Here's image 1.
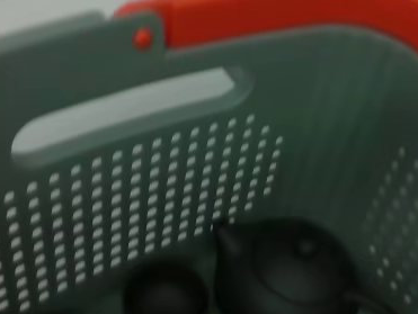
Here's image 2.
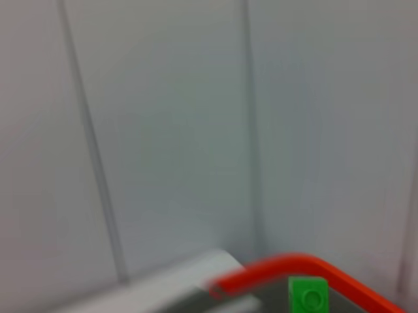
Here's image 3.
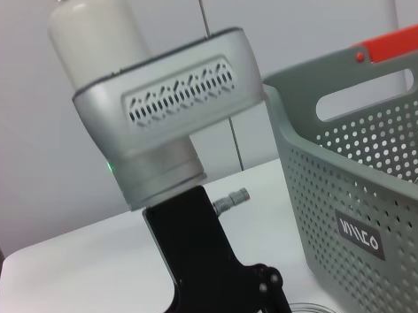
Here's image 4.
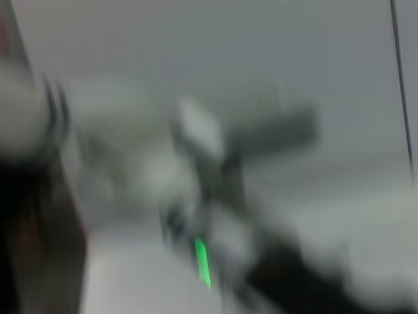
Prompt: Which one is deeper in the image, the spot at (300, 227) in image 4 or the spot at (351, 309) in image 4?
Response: spot at (300, 227) in image 4

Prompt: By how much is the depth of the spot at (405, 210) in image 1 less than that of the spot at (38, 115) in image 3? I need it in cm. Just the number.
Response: 45.4

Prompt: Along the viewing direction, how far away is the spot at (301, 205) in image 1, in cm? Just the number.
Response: 40.5

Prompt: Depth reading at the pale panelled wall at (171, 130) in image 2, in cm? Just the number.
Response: 67.1

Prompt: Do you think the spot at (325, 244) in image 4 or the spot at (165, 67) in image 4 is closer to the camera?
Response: spot at (325, 244) in image 4

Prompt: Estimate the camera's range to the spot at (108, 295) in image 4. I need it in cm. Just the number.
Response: 72.6

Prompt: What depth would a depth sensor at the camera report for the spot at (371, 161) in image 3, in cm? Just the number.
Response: 56.2

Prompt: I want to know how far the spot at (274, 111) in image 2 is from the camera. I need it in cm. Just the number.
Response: 65.8

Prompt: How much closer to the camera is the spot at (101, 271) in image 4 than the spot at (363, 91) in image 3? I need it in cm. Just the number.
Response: 13.1

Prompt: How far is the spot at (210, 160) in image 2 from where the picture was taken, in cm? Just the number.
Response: 71.5

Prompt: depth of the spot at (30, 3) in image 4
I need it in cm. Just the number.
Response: 82.8

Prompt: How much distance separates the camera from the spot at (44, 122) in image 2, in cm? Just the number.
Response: 61.5

